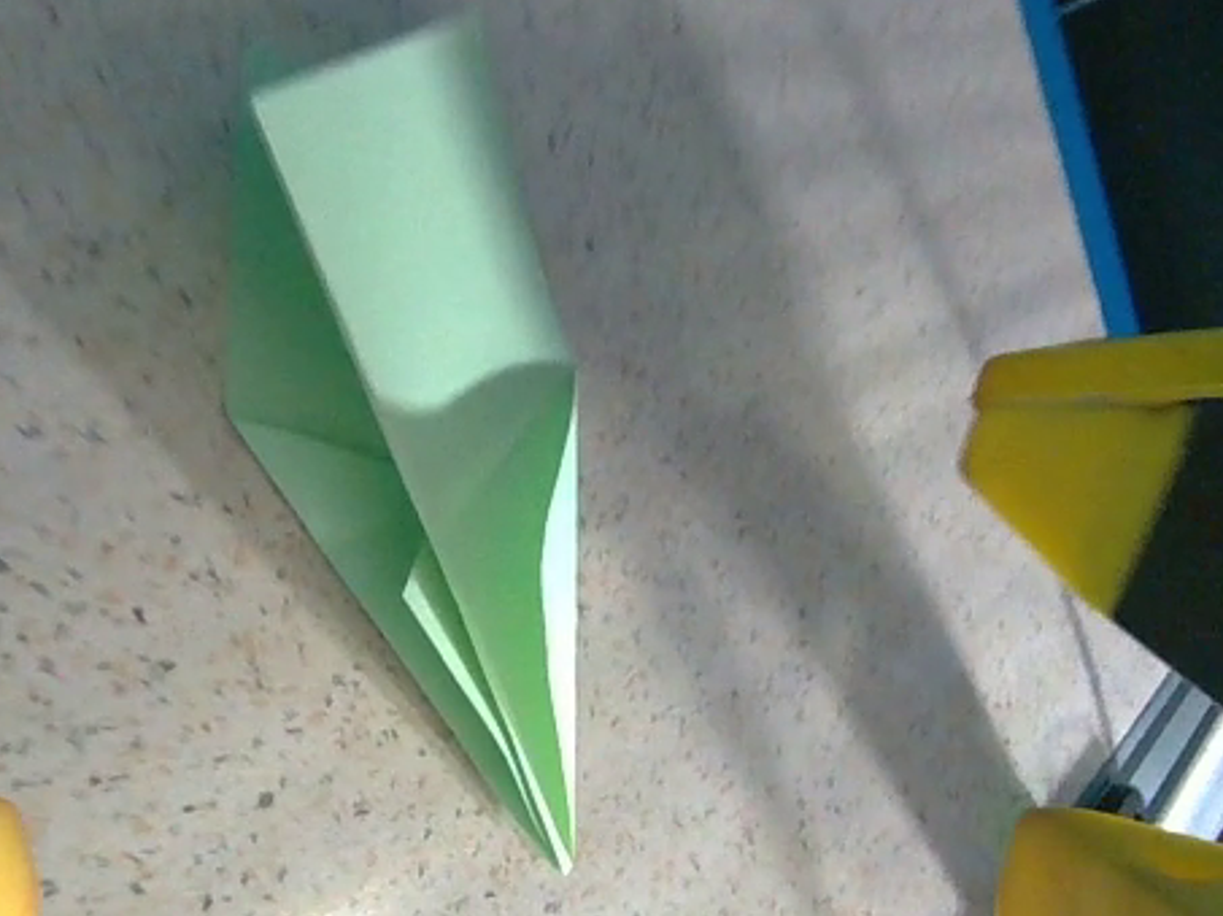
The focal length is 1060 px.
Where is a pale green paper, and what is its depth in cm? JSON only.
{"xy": [398, 355], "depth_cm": 22.4}
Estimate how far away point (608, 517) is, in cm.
30.3
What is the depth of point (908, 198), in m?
0.449
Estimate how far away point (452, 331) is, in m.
0.241
